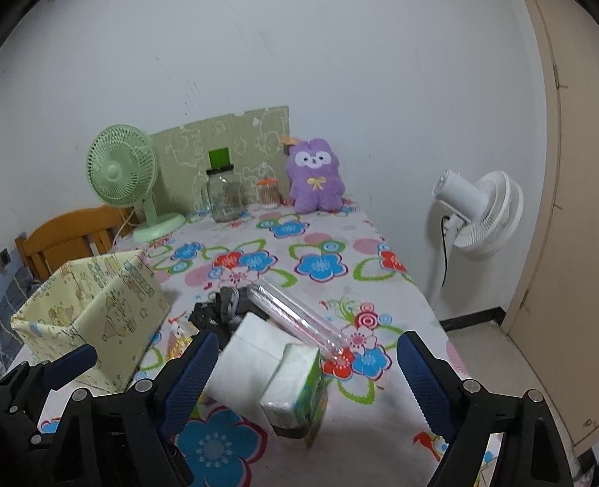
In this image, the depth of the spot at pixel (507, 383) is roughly 700 millimeters.
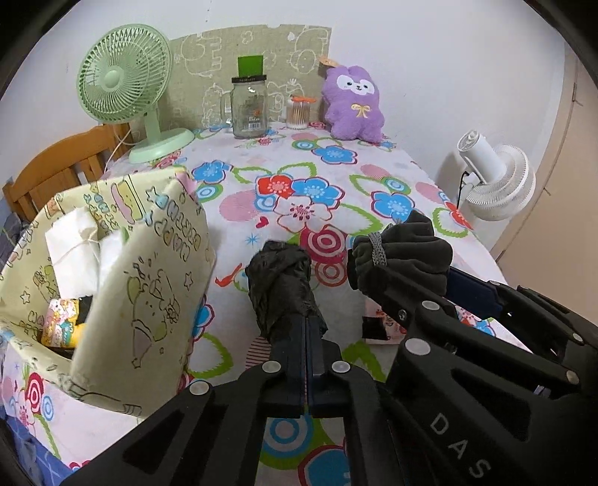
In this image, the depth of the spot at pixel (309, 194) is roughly 290 millimeters.
